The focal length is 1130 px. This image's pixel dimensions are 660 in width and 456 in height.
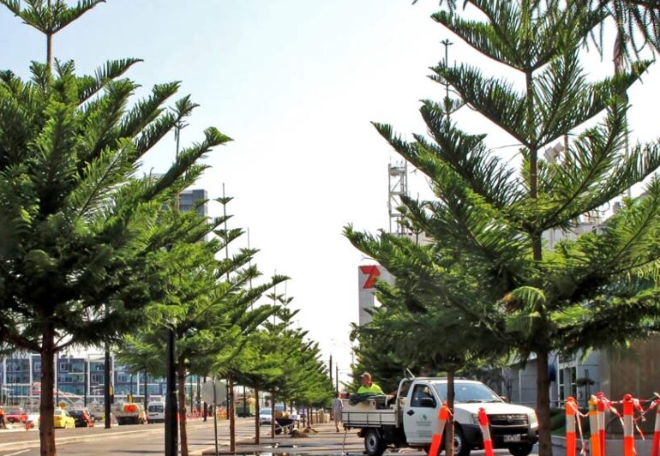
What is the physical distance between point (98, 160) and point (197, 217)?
8.85m

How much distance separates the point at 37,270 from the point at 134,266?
0.97 m

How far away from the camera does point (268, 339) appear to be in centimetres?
3515

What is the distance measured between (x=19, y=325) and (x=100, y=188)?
1.62m

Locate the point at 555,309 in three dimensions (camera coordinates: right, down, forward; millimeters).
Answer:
(2043, 741, 10284)

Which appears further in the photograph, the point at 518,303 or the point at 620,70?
the point at 518,303

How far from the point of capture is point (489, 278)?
34.0 ft

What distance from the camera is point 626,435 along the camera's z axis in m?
14.4

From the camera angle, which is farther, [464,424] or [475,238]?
[464,424]

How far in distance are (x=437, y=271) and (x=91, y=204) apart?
334 cm

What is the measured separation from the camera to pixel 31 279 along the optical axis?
10.4 metres

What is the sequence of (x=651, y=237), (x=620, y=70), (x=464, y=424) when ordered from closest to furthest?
(x=620, y=70)
(x=651, y=237)
(x=464, y=424)

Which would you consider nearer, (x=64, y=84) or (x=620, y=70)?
(x=620, y=70)

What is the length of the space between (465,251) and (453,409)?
35.2 ft

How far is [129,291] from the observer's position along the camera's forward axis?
10.8 m

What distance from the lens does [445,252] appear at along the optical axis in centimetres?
1108

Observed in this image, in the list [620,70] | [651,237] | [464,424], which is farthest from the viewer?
[464,424]

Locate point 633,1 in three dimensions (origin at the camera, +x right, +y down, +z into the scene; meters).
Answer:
(0.98, -0.73, 3.68)

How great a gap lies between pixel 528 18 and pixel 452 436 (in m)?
16.5

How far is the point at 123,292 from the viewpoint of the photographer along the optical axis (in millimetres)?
10774

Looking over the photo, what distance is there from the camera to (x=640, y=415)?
59.2ft

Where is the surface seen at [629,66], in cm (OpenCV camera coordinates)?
(100, -54, 380)

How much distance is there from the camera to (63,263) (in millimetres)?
10416
